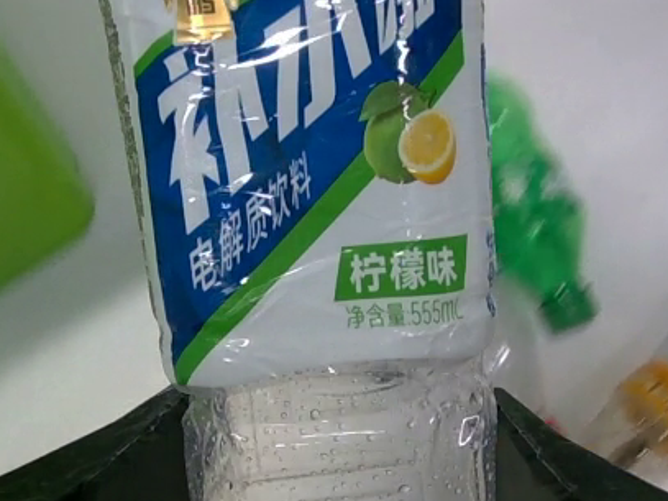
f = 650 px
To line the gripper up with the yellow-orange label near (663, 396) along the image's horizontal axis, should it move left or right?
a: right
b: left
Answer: a
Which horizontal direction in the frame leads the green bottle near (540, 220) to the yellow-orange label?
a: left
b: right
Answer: b
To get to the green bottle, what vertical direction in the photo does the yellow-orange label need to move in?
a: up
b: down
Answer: a
